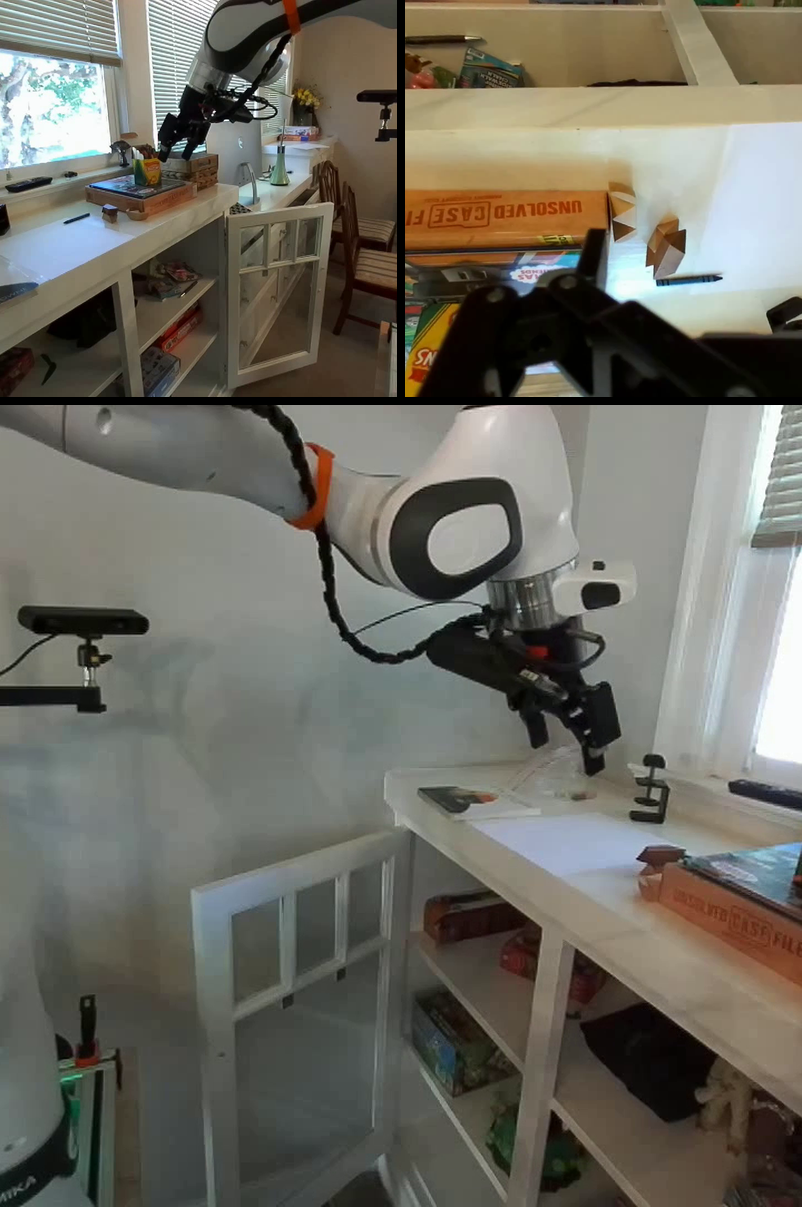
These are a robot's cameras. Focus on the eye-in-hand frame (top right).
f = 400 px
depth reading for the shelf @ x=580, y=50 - 70cm
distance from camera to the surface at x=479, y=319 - 10cm
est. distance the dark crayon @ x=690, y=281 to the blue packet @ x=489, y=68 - 47cm
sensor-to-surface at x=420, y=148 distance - 34cm
